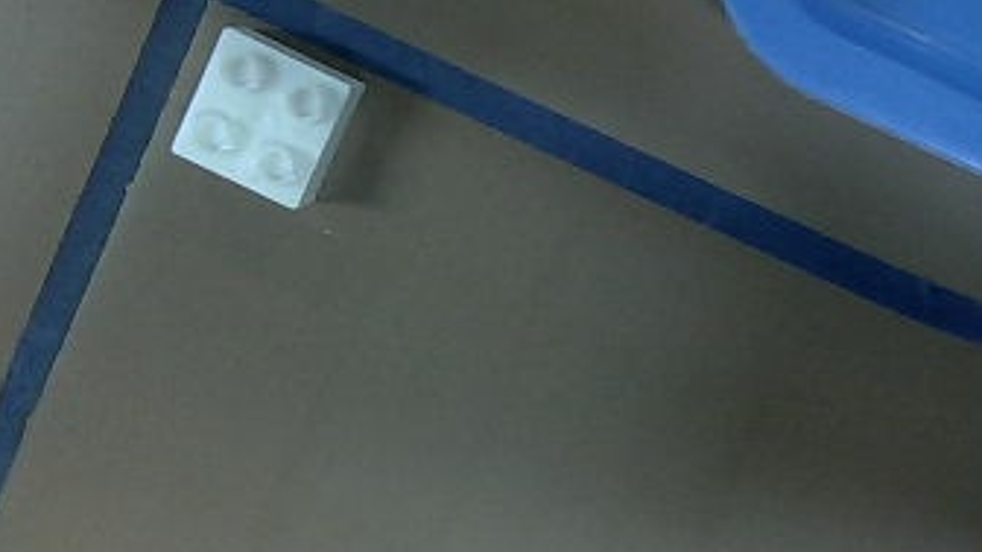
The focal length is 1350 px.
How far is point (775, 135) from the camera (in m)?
0.316
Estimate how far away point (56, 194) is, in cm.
32.3
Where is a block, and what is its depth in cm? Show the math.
Pixel: (270, 115)
Edges: (196, 85), (340, 151)
Apparent size = √((340 − 196)² + (151 − 85)²) = 158 px
True size ≈ 3.5 cm
Distance from the camera = focal length × true size / apparent size = 1350 × 3.5 / 158 = 29.9 cm
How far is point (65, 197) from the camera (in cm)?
32.3
